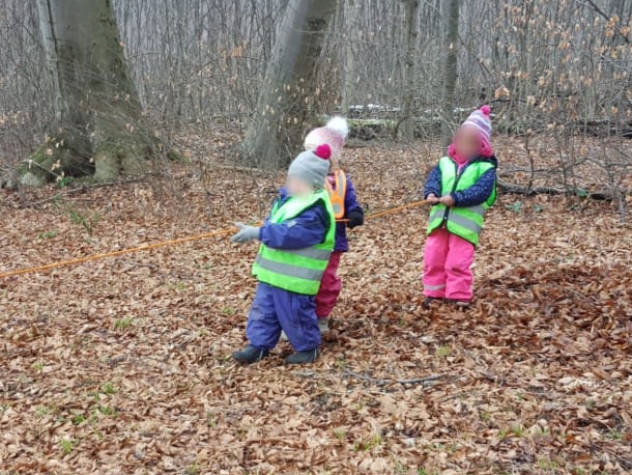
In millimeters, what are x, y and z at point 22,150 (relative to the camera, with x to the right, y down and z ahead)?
(-5189, -1528, 11789)

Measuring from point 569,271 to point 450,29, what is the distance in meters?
5.22

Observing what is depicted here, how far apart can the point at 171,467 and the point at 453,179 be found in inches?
120

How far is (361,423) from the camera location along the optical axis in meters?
3.81

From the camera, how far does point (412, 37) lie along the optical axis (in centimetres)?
1388

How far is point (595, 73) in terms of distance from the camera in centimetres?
862

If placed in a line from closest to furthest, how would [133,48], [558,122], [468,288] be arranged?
1. [468,288]
2. [558,122]
3. [133,48]

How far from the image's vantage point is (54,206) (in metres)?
10.5

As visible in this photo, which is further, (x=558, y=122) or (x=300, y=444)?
(x=558, y=122)

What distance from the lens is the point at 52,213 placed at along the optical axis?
10.3 metres

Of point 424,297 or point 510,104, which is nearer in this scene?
point 424,297

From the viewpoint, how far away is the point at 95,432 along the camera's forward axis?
3.93 meters

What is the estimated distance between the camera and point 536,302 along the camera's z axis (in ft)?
17.9

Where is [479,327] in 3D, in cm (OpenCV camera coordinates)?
(124, 68, 506)

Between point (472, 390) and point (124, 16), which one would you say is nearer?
point (472, 390)

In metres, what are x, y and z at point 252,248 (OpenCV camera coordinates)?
(-0.79, 0.14, 8.28)

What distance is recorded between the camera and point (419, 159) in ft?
41.1

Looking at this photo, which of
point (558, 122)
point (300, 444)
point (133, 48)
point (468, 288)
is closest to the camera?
point (300, 444)

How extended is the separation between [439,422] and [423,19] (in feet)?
62.3

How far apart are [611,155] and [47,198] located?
29.1ft

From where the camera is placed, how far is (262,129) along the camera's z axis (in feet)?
34.5

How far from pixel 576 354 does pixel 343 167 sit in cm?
850

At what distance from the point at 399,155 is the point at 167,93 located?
5.19 meters
